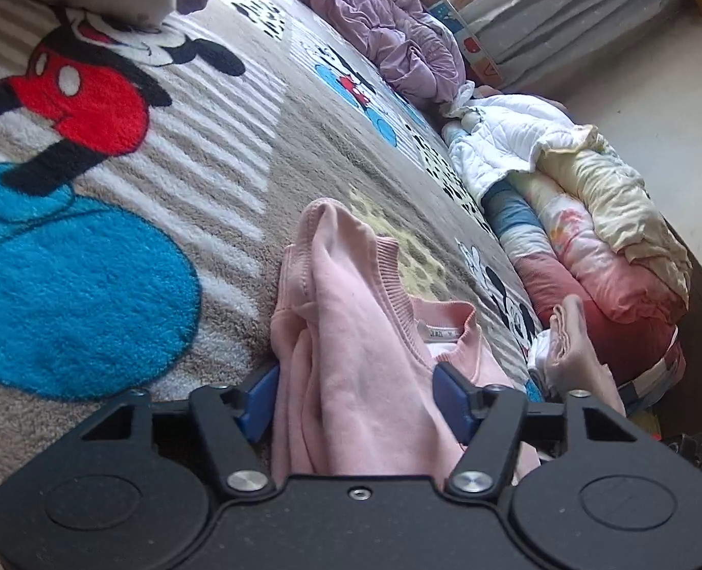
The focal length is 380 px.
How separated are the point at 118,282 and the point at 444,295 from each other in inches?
11.76

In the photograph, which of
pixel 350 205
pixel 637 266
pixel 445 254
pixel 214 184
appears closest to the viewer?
pixel 214 184

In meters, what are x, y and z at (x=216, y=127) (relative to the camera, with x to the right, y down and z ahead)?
(-0.082, -0.095, 0.207)

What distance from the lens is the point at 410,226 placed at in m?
0.378

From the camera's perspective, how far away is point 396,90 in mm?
1104

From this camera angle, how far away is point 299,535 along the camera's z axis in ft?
0.159

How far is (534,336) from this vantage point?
592mm

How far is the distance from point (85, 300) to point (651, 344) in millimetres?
926

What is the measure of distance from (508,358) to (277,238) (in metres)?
0.327

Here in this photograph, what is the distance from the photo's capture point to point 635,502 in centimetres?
4.4

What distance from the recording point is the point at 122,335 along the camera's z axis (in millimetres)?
103

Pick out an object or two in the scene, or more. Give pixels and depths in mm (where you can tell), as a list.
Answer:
- white jacket (516, 134): 928 mm
- fuzzy cartoon-mouse blanket (103, 285): 105 mm
- purple duvet (400, 50): 1099 mm
- pink sweatshirt (359, 321)

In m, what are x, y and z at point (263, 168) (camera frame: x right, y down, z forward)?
(-0.055, -0.073, 0.227)

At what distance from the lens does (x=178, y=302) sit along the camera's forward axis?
127mm

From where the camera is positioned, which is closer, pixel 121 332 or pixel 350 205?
pixel 121 332

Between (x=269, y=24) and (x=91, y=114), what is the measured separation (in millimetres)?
449

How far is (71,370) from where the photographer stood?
8.3cm

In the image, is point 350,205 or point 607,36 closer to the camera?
point 350,205
